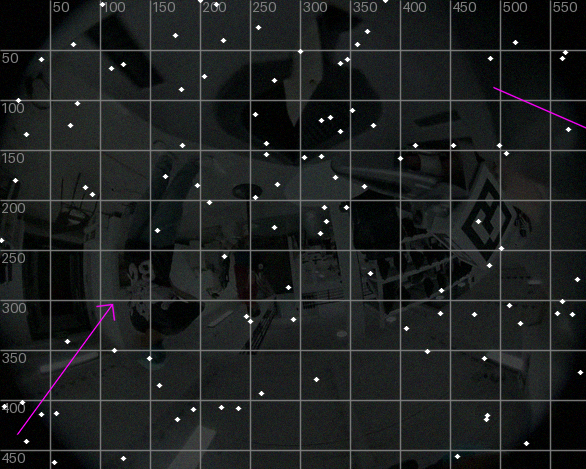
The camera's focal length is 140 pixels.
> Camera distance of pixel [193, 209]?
Approx. 2.06 m
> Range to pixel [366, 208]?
Approx. 1.25 m
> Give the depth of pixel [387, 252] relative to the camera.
Approx. 1.16 m
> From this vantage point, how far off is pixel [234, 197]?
Approx. 1.96 m
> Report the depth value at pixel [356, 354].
Approx. 1.63 m
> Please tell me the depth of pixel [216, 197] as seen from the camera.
Approx. 1.85 m
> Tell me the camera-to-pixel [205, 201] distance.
Approx. 1.88 m
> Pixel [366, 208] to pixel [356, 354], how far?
Approx. 2.22 m
